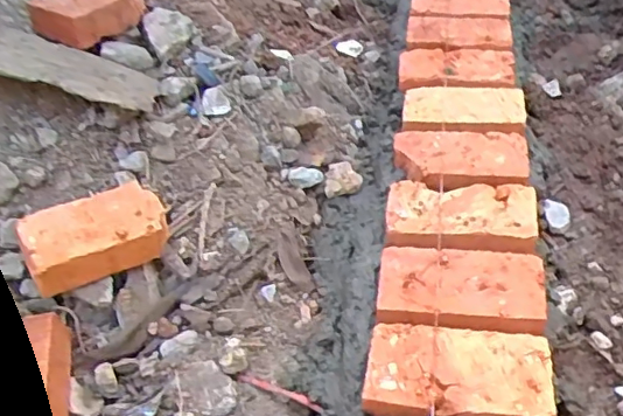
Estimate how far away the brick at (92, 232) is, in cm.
66.1
